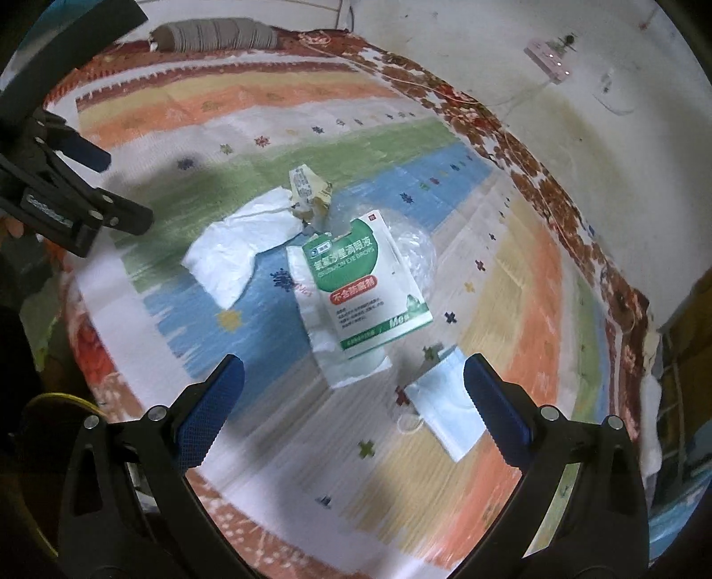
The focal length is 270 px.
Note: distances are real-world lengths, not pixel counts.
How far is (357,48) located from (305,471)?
127.5 centimetres

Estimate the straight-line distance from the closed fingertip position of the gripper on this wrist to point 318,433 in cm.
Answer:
9.0

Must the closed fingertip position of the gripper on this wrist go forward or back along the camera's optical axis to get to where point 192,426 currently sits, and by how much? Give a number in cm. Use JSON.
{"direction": "back", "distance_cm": 6.5}

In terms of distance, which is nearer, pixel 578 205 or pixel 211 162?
pixel 211 162

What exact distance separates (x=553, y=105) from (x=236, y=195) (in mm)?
1097

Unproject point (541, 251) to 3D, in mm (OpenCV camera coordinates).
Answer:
(445, -71, 533)

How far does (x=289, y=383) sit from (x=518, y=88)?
1166 millimetres

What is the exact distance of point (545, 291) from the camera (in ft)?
1.453

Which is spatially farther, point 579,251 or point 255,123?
point 579,251

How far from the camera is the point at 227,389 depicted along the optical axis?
0.305ft

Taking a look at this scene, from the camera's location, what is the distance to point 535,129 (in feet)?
2.456

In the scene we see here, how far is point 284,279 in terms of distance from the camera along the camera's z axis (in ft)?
0.768

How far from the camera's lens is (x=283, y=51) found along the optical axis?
601 mm

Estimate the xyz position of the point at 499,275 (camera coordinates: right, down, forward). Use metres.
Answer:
(0.228, -0.010, 0.383)

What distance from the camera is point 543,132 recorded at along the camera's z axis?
0.735 m

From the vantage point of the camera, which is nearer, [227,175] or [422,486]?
[422,486]

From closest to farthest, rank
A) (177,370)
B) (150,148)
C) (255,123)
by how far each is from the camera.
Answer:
(177,370)
(150,148)
(255,123)

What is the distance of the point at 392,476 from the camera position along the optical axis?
17.4cm

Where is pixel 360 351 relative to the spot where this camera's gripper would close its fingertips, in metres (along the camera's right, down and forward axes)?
(0.004, 0.015, 0.067)

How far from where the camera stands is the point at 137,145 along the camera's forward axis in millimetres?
230

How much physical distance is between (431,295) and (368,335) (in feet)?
0.433

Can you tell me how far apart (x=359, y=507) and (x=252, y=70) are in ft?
2.485

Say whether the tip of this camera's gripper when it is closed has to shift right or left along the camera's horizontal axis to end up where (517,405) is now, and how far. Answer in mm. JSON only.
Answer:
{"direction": "right", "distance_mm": 51}

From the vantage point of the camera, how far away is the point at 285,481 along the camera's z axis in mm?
145

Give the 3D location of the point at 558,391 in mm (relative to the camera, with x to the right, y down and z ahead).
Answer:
(327, 175, 318)

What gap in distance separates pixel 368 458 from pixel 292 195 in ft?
0.820

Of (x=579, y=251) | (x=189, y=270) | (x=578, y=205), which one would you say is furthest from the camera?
(x=578, y=205)
